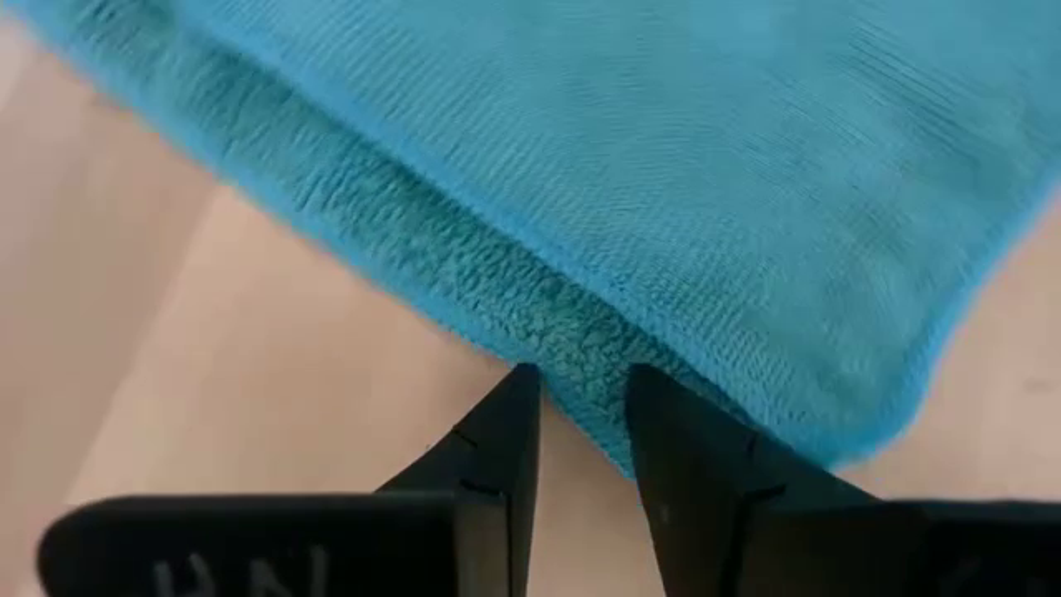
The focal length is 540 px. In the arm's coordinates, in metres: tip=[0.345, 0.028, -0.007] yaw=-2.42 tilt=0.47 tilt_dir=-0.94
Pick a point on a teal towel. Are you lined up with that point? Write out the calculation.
Teal towel: at (708, 188)
Going straight down, the gripper lands at: (584, 397)
Error right in the image ≈ 0.026 m
Error up in the image ≈ 0.042 m
Image right, in the arm's axes = (cos(yaw), sin(yaw)) = (cos(-2.42), sin(-2.42)) = (-0.751, -0.661)
Image up, in the arm's axes = (-sin(yaw), cos(yaw)) = (0.661, -0.751)
Move = error right × image right + error up × image up = 0.026 × (-0.751, -0.661) + 0.042 × (0.661, -0.751) = (0.008, -0.049) m
Target = tip + move = (0.345, 0.028) + (0.008, -0.049) = (0.353, -0.021) m
Distance to move = √(0.008² + (-0.049)²) = 0.050 m
Lined up (within 0.02 m)? 0.050 ≥ 0.02, so no
